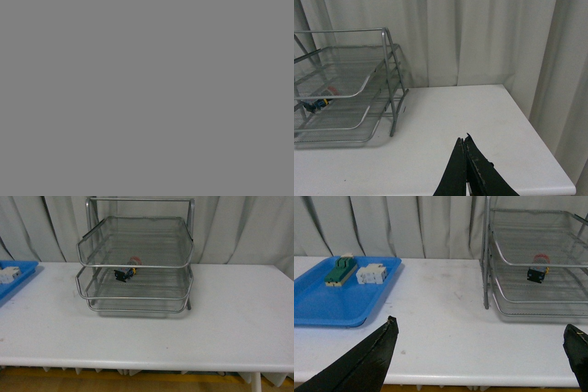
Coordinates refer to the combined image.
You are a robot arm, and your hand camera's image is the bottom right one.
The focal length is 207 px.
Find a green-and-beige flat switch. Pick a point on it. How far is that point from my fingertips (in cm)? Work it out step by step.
Where the fingertips would meet: at (477, 322), depth ≈ 10.2 cm
Green-and-beige flat switch: at (340, 270), depth ≈ 61.3 cm
Forward = object depth - fingertip depth = 61.3 - 10.2 = 51.1 cm
Right of the fingertips ≈ -36.3 cm
Down from the fingertips ≈ -4.8 cm
Distance = sqrt(forward^2 + right^2 + down^2) = sqrt(51.1^2 + (-36.3)^2 + (-4.8)^2) = 62.9 cm
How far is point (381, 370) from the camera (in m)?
0.09
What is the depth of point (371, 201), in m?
0.63
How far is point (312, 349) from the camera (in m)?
0.40
